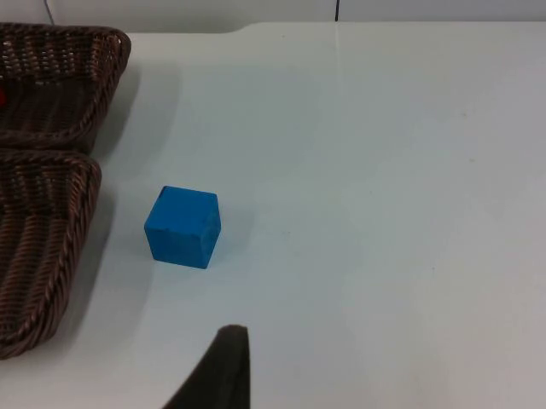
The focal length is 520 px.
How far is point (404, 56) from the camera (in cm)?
67.6
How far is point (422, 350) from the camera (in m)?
0.415
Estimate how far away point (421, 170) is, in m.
0.544
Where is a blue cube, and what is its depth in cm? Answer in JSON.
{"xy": [182, 226], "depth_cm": 43.6}
